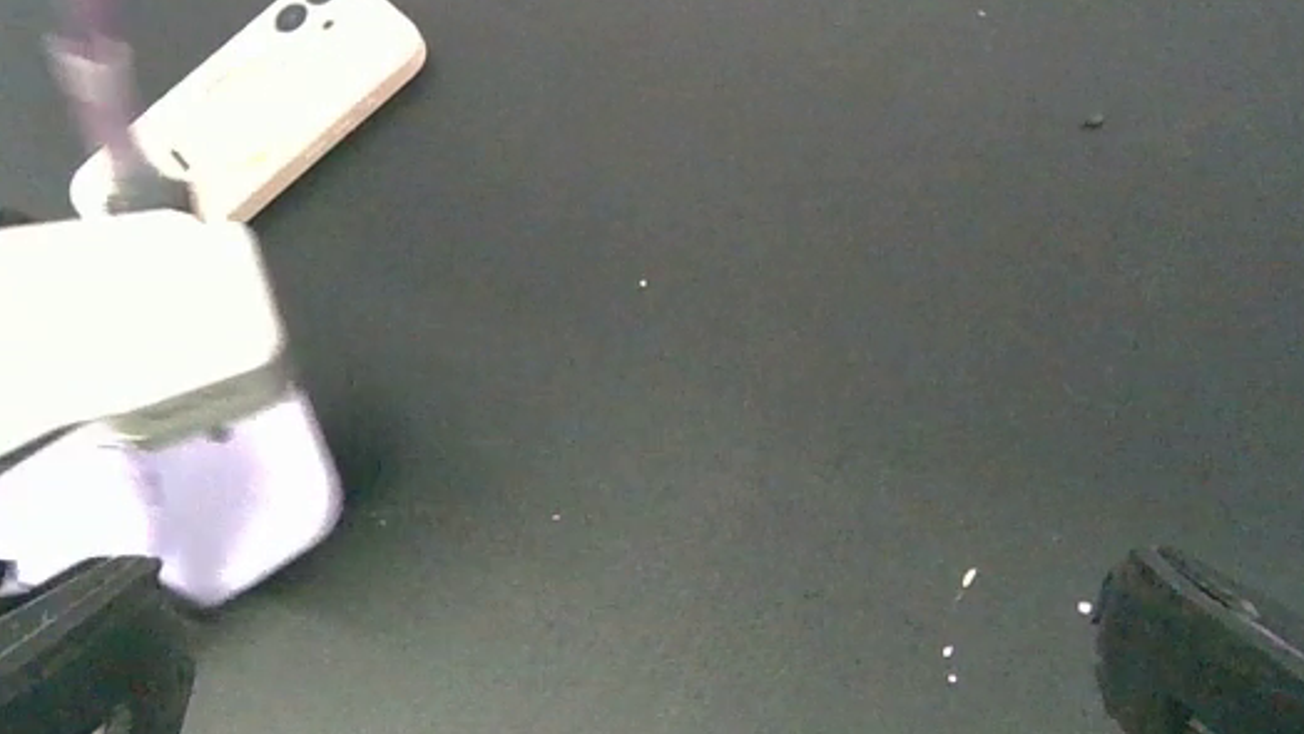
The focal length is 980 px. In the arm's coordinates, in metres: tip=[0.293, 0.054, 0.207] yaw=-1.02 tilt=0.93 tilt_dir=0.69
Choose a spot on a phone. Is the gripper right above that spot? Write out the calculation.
Phone: at (267, 105)
Spot straight below the gripper: (773, 698)
Error right in the image: about -0.188 m
Error up in the image: about 0.221 m
Image right, in the arm's axes = (cos(yaw), sin(yaw)) = (cos(-1.02), sin(-1.02)) = (0.523, -0.852)
Image up, in the arm's axes = (-sin(yaw), cos(yaw)) = (0.852, 0.523)
Move = error right * image right + error up * image up = -0.188 * (0.523, -0.852) + 0.221 * (0.852, 0.523) = (0.090, 0.276) m
New position = tip + move = (0.293, 0.054) + (0.090, 0.276) = (0.383, 0.330) m
Length of the move = sqrt(0.090^2 + 0.276^2) = 0.290 m
Lined up (within 0.02 m)? 0.290 >= 0.02, so no
